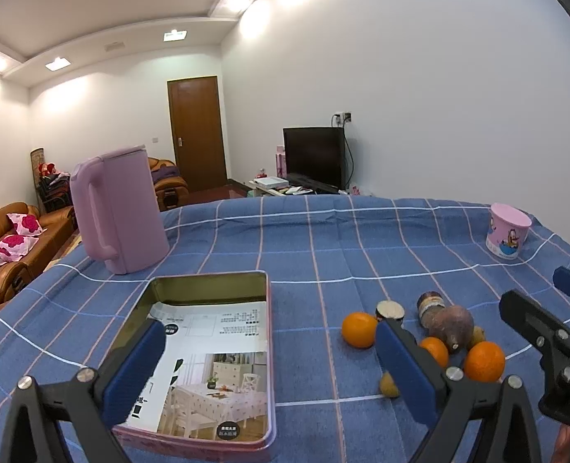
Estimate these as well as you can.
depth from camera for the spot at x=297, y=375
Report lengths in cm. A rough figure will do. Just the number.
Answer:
20
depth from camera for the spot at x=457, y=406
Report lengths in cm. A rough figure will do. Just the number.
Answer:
5
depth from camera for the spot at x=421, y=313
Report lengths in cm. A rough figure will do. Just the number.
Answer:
24
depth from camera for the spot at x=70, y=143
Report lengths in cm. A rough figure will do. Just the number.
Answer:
281
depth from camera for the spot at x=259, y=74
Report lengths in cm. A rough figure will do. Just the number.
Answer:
263
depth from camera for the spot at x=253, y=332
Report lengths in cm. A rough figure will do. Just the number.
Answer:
25
